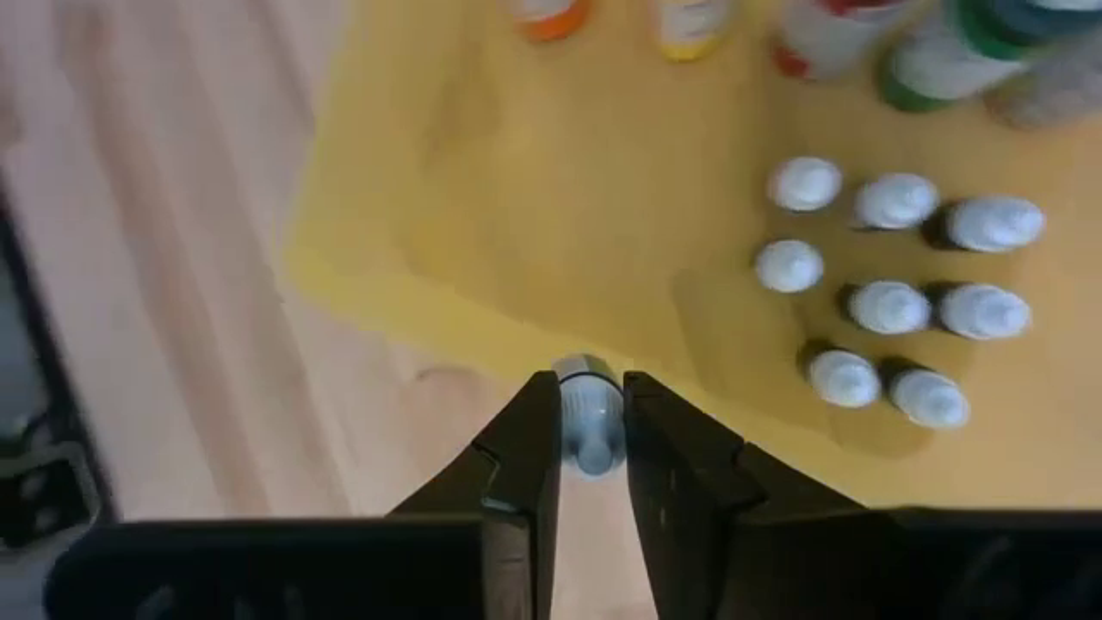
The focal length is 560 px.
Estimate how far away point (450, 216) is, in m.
0.247
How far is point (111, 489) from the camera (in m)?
0.302
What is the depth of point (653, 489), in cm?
8.8
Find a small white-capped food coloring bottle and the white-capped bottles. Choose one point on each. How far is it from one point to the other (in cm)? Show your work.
Small white-capped food coloring bottle: at (588, 419), depth ≈ 10.0 cm
White-capped bottles: at (896, 310), depth ≈ 17.3 cm
Difference in the image plane ≈ 10.3 cm
Depth difference = 17.3 - 10.0 = 7.3 cm
Straight-line distance = √(difference in the image plane² + depth difference²) = √(10.3² + 7.3²) = 12.6 cm
